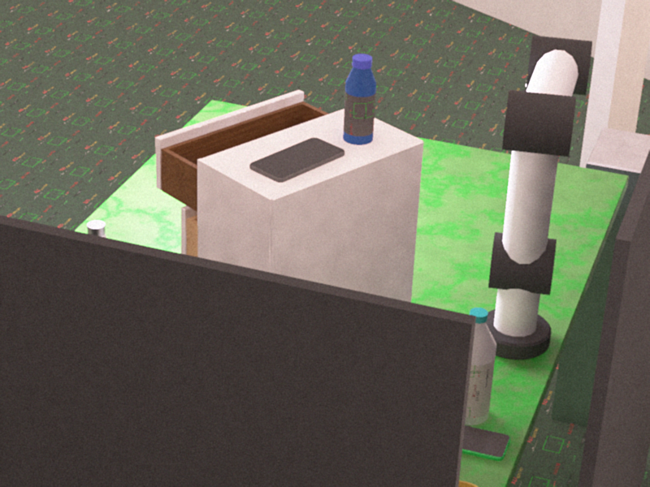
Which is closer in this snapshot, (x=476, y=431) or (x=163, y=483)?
(x=163, y=483)

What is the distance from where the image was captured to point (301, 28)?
249.82 inches

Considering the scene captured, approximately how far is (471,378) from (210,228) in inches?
20.85

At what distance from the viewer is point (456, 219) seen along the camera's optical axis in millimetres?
3239

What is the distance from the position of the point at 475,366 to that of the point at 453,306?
1.328 feet

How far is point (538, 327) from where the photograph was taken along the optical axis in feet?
9.212

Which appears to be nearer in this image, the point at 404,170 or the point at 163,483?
the point at 163,483

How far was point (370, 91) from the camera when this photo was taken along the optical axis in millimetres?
2342

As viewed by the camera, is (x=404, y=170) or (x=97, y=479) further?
(x=404, y=170)

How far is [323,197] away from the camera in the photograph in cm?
228.4

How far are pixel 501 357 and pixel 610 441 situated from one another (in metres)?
0.427

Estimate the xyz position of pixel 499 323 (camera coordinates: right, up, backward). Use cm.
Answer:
(31.9, -14.7, -278.4)

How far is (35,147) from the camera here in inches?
207.28

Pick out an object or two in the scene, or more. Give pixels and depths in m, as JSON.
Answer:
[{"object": "phone", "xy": [296, 159], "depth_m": 2.310}]

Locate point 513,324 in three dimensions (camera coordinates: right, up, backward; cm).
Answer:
(34.4, -14.7, -276.5)

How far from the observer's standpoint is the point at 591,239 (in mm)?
3184

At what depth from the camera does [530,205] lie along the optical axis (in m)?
2.609

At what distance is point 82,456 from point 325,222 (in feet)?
1.696
